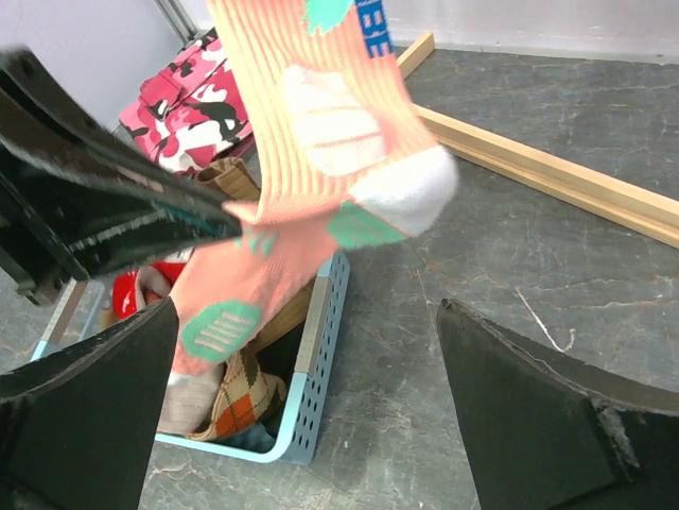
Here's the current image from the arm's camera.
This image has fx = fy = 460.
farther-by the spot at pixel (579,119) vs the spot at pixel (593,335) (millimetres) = 109
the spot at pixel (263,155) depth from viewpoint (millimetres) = 207
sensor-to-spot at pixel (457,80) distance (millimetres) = 563
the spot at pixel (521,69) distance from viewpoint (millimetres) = 540
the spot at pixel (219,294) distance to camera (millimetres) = 250
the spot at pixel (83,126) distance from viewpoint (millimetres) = 203
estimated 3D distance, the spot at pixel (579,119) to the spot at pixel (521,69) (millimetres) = 104
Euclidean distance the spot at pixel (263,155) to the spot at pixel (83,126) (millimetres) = 84
